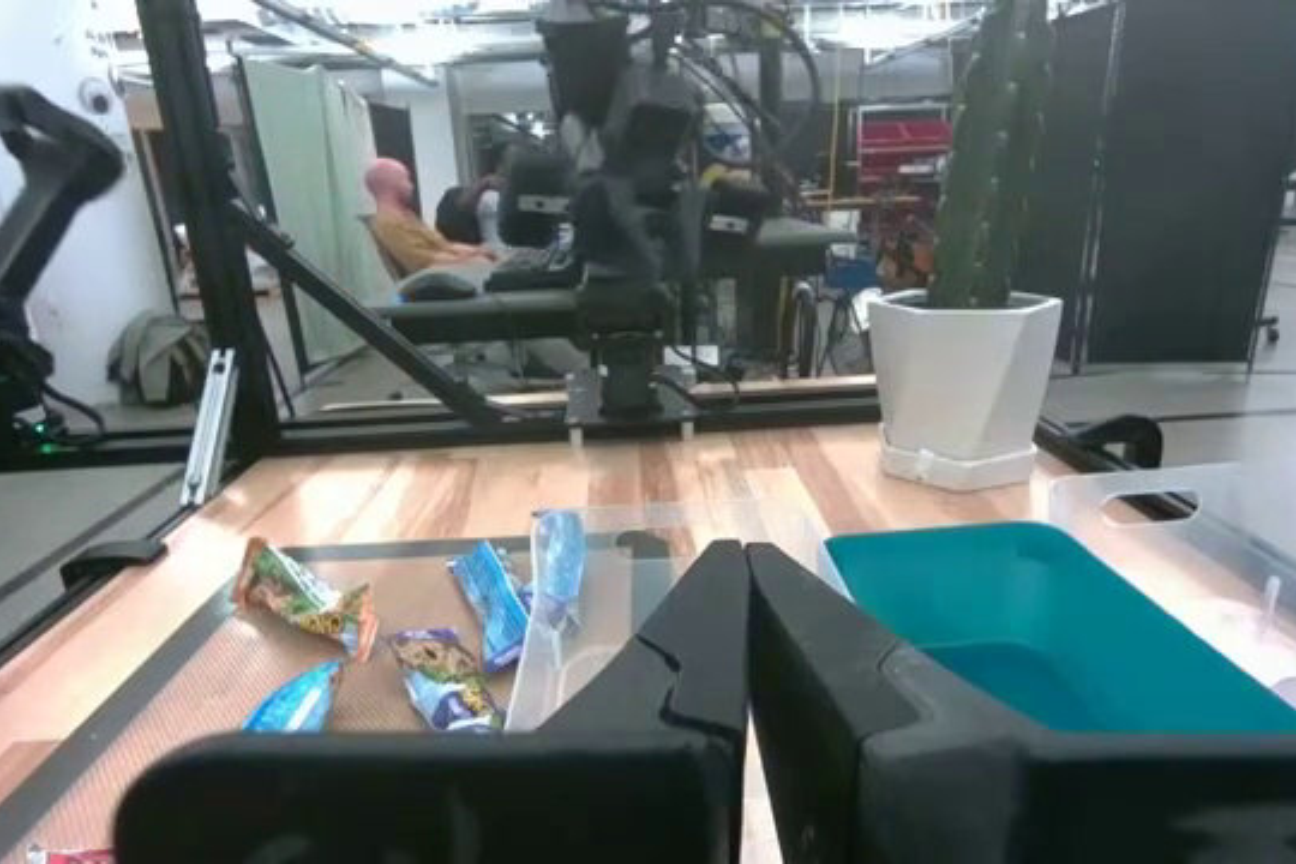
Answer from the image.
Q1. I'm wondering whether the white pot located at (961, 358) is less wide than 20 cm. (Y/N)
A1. Y

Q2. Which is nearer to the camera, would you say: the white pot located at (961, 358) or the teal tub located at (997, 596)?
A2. Looks like the teal tub.

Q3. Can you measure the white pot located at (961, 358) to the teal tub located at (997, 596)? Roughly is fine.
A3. About 24 cm.

